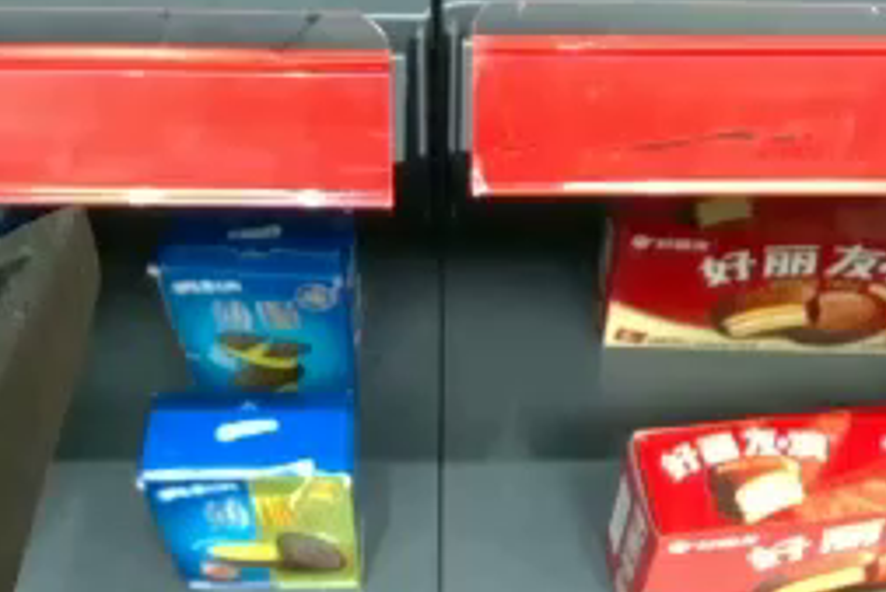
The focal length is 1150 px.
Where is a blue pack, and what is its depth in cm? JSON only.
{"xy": [243, 460], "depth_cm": 46.7}
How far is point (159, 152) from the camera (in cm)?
27.9
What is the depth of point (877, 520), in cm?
48.7
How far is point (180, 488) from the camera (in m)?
0.47
